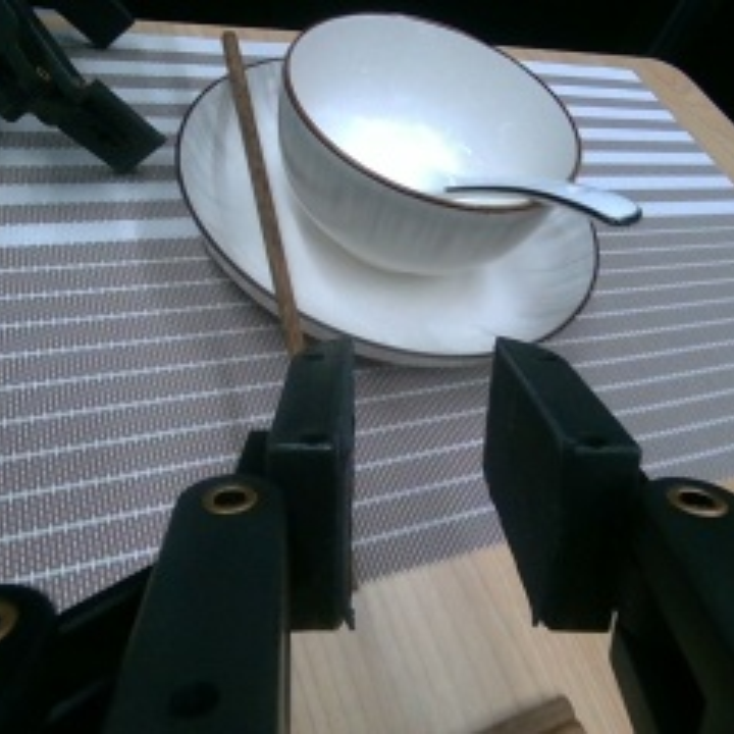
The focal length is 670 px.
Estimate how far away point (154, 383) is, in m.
0.227
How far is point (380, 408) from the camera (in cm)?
24.6
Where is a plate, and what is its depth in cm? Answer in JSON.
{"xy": [423, 322], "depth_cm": 26.8}
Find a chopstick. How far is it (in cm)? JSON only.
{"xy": [282, 292], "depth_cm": 21.9}
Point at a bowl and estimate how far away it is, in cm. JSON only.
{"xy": [414, 111], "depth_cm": 27.8}
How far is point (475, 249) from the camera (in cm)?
22.8
